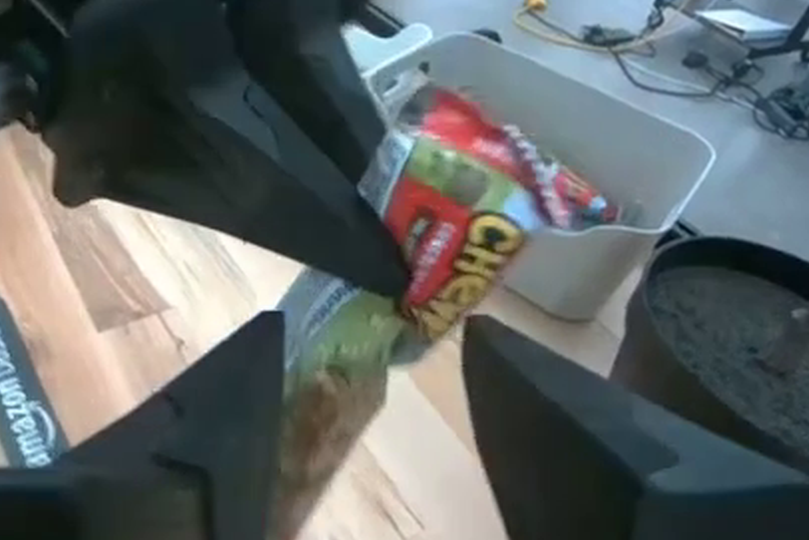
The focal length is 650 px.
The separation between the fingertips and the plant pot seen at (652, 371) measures twenty centimetres.
